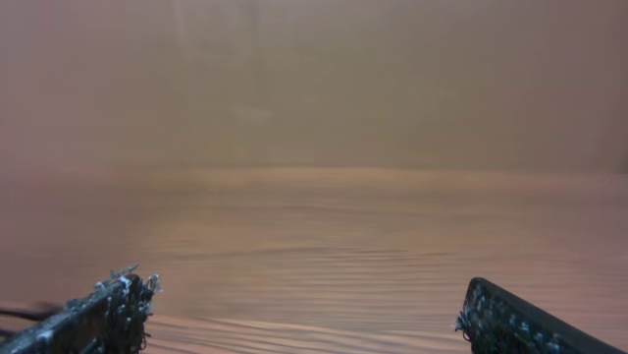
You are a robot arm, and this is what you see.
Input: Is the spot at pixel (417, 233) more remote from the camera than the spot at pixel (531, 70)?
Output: No
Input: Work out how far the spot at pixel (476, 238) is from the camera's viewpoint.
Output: 41 centimetres
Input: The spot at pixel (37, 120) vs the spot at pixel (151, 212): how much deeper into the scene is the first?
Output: 17 centimetres
